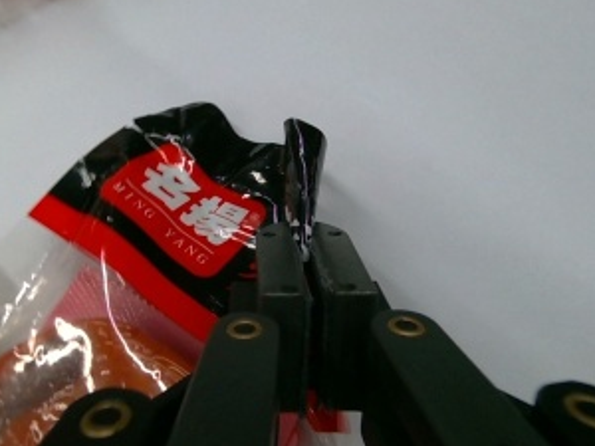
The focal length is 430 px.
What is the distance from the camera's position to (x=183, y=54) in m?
0.174

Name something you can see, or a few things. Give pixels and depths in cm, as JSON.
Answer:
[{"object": "red-and-black snack packet", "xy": [169, 228], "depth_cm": 9.6}]

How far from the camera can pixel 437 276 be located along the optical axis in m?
0.129

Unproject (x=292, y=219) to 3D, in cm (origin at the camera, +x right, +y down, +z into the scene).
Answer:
(-0.1, -0.1, 9.9)

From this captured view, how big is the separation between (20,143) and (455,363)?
0.158m

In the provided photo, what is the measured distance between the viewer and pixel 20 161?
0.145 meters

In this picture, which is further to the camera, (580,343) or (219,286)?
(580,343)

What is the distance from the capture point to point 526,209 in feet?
0.466

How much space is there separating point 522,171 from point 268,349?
12.3 cm

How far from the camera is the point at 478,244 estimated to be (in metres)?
0.135

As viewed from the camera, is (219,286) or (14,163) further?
(14,163)

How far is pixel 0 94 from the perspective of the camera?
0.525 feet

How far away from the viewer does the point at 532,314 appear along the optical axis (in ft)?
0.410

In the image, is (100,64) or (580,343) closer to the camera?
(580,343)

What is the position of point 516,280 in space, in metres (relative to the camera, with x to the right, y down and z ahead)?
(0.063, 0.017, 0.130)

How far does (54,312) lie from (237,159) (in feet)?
0.187

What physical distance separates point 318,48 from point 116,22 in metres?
0.089

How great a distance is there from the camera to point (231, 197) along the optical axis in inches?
4.11
